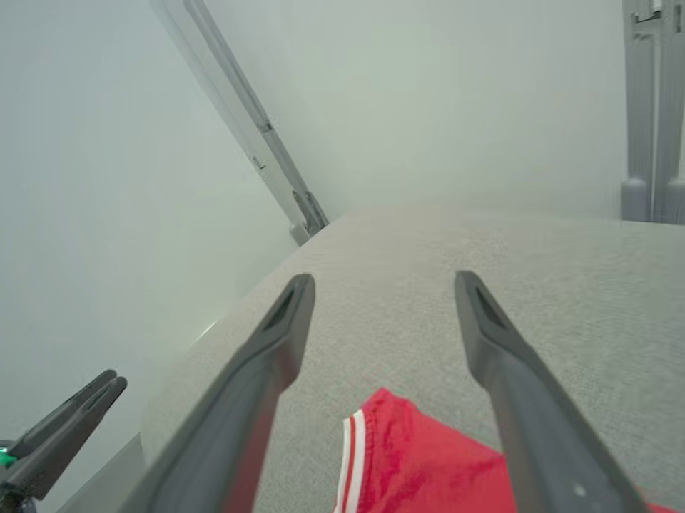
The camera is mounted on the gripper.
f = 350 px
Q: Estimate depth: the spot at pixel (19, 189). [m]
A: About 0.659 meters.
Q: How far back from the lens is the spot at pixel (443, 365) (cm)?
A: Roughly 31.0 centimeters.
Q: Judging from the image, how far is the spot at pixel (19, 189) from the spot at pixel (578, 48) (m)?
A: I get 0.994 meters.
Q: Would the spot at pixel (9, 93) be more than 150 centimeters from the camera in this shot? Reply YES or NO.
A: NO
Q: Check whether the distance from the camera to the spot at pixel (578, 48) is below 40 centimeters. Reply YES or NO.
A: NO
